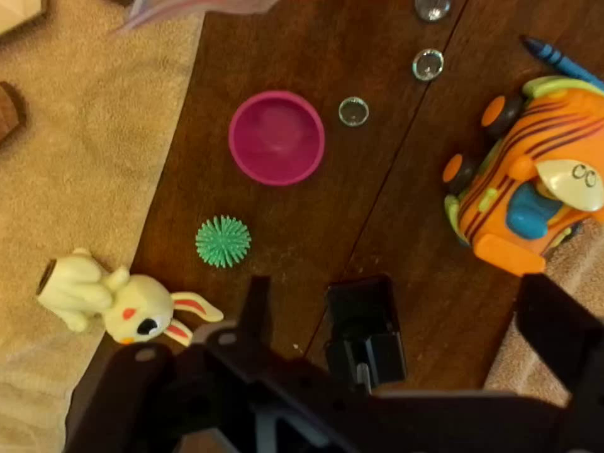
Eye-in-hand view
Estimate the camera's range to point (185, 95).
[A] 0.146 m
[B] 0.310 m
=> [B]
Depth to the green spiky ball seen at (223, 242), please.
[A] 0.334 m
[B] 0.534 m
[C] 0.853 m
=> [A]
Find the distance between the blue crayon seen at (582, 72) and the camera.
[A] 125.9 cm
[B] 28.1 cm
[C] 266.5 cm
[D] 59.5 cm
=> [B]
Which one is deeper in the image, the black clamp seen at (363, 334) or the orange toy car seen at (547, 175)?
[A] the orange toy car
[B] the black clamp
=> [B]
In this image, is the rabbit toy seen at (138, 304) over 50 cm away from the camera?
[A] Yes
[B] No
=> [B]
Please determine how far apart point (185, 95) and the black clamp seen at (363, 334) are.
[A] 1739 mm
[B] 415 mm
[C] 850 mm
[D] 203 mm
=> [D]
